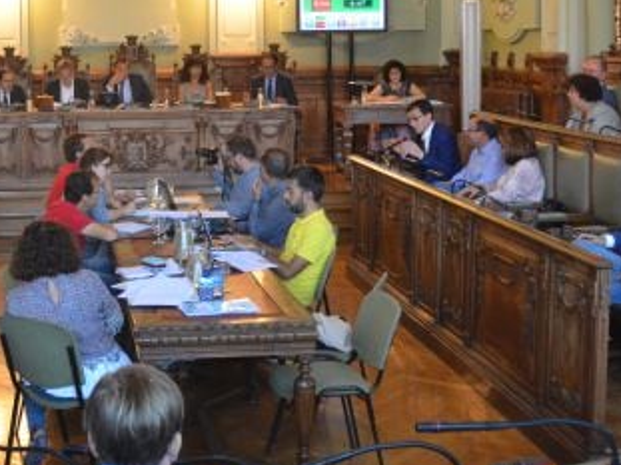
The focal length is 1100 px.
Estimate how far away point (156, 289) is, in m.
4.605
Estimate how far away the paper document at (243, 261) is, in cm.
524.0
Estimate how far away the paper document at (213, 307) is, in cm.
434.0
